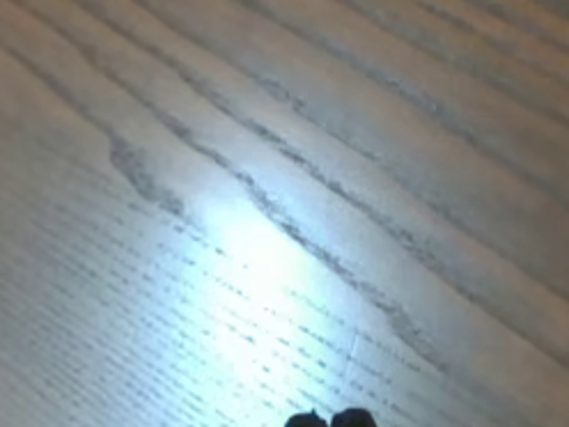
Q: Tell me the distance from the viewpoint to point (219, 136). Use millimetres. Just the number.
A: 198
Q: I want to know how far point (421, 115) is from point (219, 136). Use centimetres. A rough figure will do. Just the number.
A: 5
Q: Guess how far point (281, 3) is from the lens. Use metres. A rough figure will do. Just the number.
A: 0.18
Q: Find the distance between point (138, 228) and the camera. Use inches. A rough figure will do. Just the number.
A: 8
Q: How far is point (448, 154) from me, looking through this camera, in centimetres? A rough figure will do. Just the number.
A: 17
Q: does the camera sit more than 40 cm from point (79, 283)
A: No
